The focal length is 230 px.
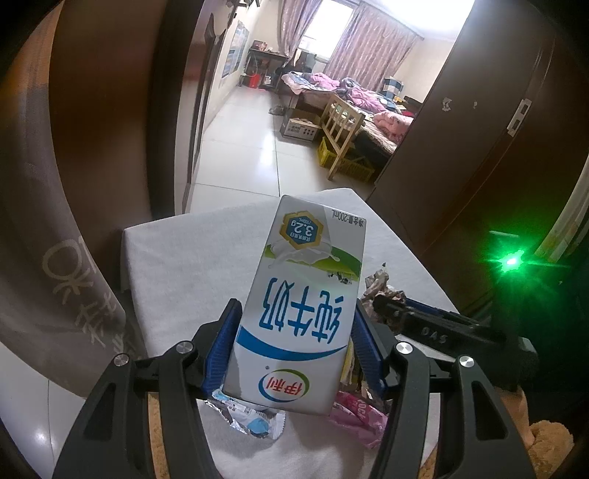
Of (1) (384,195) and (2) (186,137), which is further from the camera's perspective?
(1) (384,195)

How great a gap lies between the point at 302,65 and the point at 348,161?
3.101 m

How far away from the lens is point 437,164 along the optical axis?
726 millimetres

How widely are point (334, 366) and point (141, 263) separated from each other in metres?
0.286

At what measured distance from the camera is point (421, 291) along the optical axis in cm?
41.6

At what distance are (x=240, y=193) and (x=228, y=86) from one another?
6.269 feet

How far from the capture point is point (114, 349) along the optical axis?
18.7 cm

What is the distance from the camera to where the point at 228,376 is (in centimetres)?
8.4

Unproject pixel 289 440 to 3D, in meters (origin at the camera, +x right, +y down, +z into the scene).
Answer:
(-0.007, 0.213, 0.182)

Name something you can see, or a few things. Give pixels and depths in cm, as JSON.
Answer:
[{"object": "silver wrapper", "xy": [254, 420], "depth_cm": 16.3}, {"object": "white-clothed table", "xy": [191, 265], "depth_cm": 28.8}, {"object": "pink wrapper", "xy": [361, 416], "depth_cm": 18.6}]

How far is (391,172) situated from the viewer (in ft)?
3.344

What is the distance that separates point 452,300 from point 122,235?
0.765 metres

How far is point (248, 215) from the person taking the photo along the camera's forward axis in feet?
1.277

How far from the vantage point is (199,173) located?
113.4 centimetres

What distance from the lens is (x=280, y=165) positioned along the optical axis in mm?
1474

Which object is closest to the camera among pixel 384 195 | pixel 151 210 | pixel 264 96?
pixel 151 210

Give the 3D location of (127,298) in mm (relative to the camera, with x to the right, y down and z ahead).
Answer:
(-249, 75, 261)

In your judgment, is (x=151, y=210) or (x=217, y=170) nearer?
(x=151, y=210)
